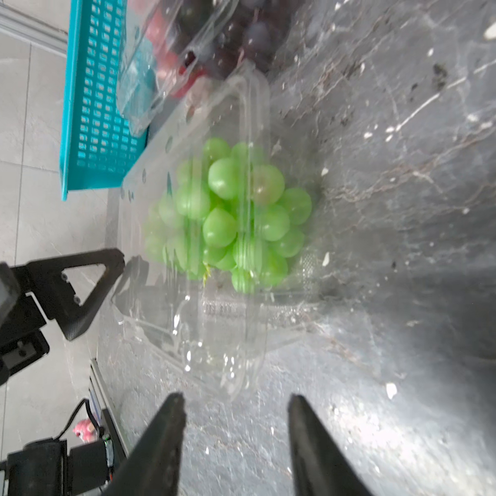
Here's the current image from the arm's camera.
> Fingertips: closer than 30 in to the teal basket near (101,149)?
yep
